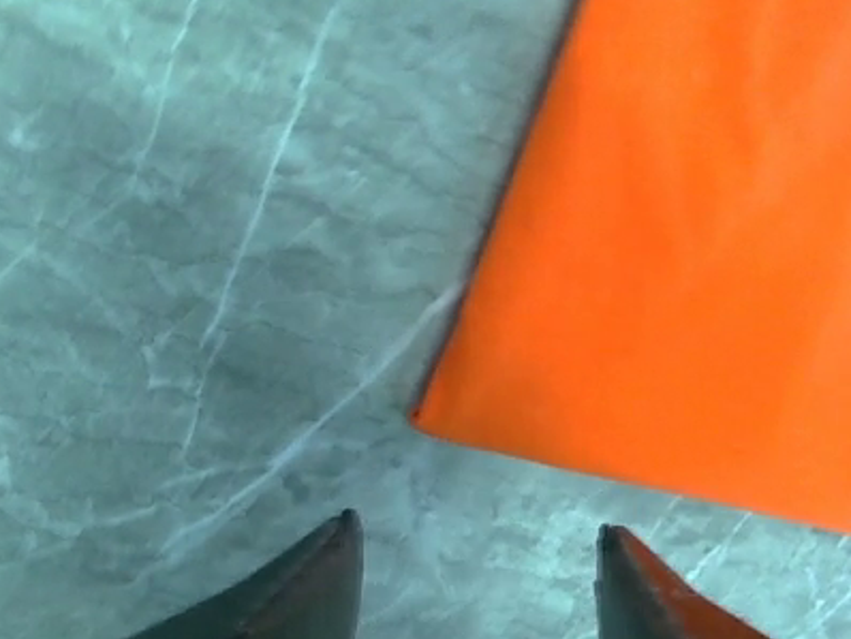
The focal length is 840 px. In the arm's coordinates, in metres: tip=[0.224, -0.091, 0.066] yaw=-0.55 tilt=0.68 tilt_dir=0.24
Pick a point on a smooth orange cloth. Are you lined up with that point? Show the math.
Smooth orange cloth: pixel (839, 165)
Going straight down, the gripper lands at: (363, 426)
Offset right in the picture ≈ 0.129 m
Offset up in the picture ≈ 0.055 m
Picture right, in the arm's axes = (cos(yaw), sin(yaw)) = (cos(-0.55), sin(-0.55)) = (0.853, -0.523)
Picture up, in the arm's axes = (-sin(yaw), cos(yaw)) = (0.523, 0.853)
Move = offset right * picture right + offset up * picture up = 0.129 * (0.853, -0.523) + 0.055 * (0.523, 0.853) = (0.139, -0.021) m
New position = tip + move = (0.224, -0.091) + (0.139, -0.021) = (0.363, -0.112) m
Length of the move = sqrt(0.139^2 + (-0.021)^2) = 0.141 m
Lined up (within 0.02 m)? 0.141 >= 0.02, so no
